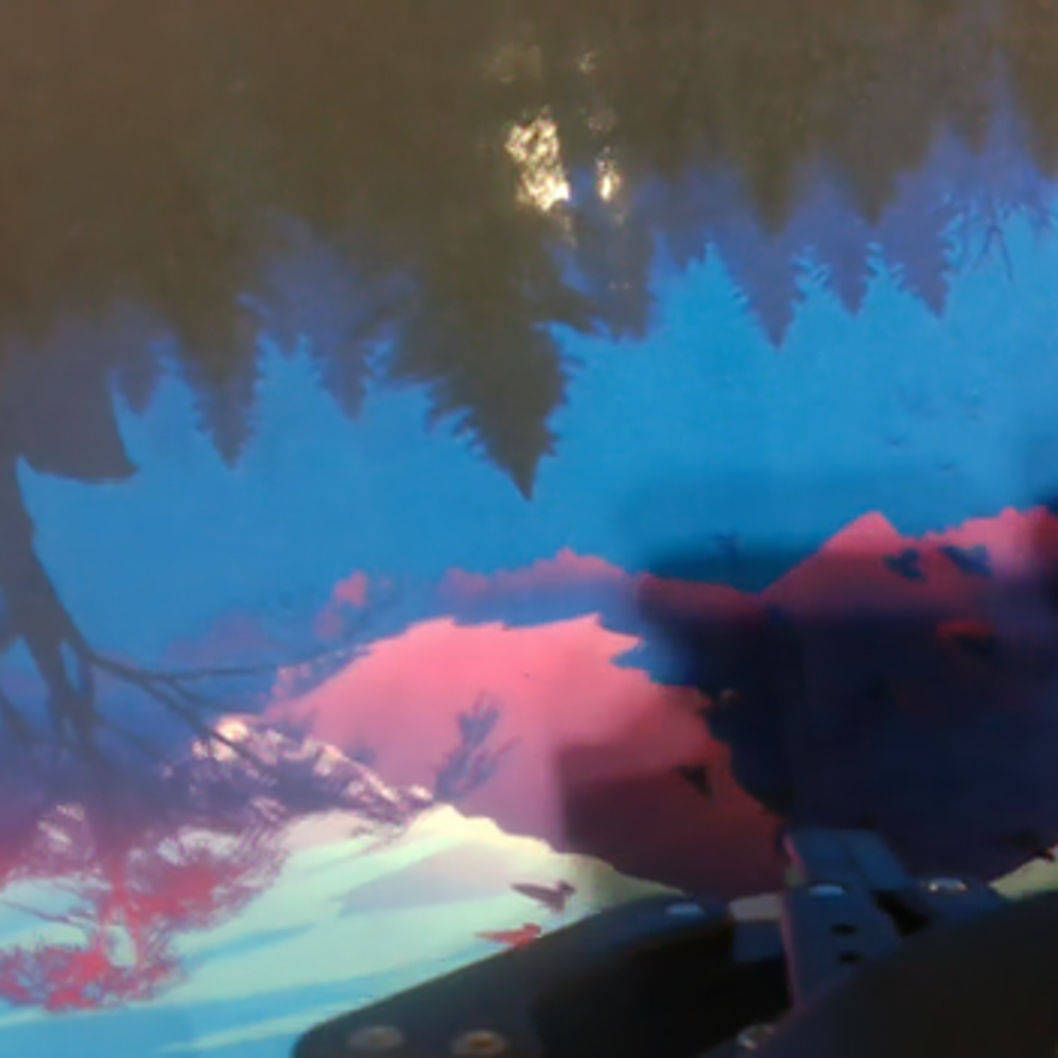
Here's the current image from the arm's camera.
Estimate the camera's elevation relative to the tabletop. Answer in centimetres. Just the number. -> 41.4
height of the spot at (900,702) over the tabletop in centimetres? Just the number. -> 0.0
